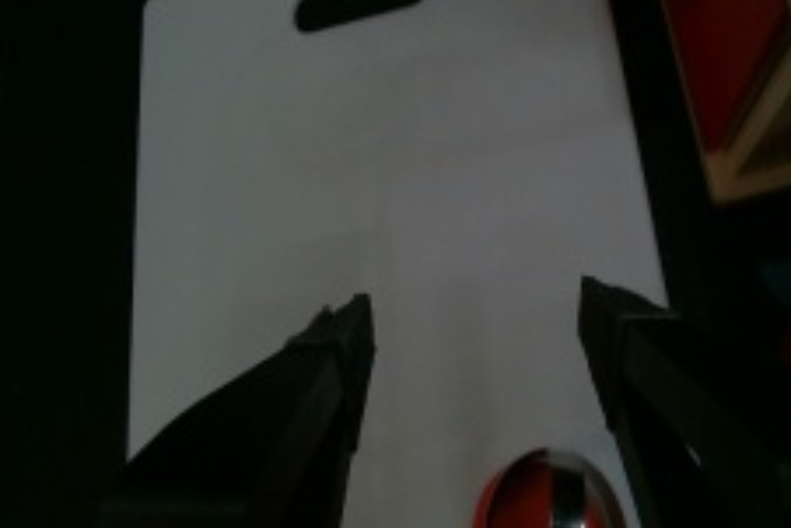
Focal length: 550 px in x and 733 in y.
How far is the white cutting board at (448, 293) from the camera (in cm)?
26.4
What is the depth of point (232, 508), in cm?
7.1
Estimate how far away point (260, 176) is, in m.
0.28
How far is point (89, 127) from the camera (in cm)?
29.8
